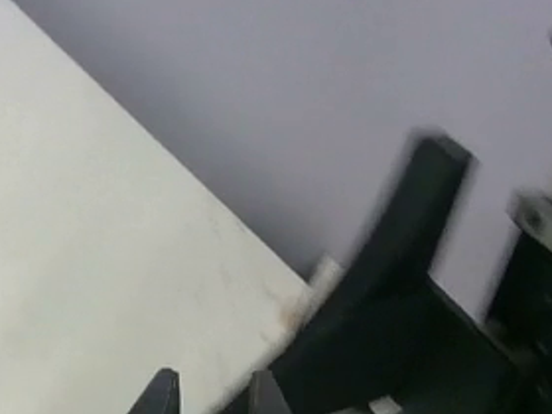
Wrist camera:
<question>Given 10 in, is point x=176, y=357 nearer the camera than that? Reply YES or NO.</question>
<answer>NO</answer>
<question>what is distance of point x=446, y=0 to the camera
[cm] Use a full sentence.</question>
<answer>In camera coordinates, point x=446, y=0 has a depth of 62.4 cm.</answer>
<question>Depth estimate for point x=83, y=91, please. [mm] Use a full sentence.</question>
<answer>The z-distance from the camera to point x=83, y=91 is 671 mm.</answer>
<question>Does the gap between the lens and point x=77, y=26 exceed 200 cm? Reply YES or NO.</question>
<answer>NO</answer>
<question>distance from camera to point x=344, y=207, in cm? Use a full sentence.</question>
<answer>The camera is separated from point x=344, y=207 by 73.0 cm.</answer>
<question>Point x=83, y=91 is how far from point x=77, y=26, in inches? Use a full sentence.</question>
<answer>In the real scene, point x=77, y=26 and point x=83, y=91 are separated by 3.1 in, point to point.</answer>
